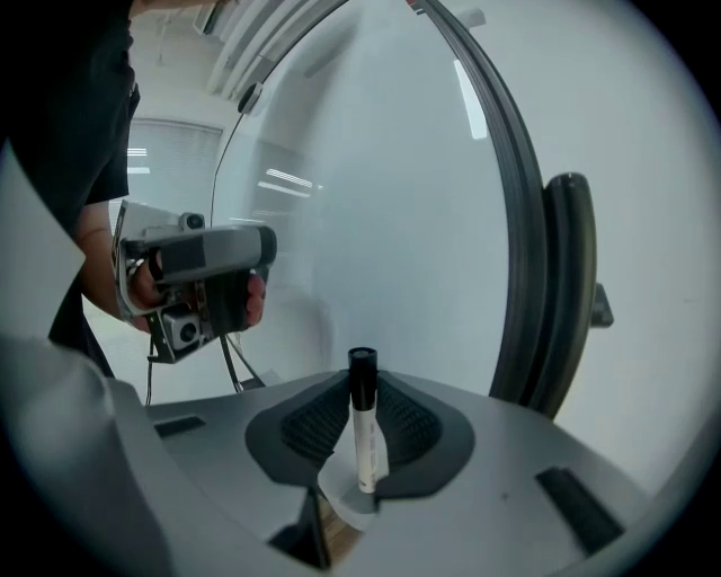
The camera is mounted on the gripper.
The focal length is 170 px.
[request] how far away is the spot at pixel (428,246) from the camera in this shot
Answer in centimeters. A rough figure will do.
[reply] It's 10 cm away.
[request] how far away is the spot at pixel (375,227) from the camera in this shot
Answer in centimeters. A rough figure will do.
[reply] It's 13 cm away.
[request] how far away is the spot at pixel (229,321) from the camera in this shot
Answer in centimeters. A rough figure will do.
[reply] It's 13 cm away.
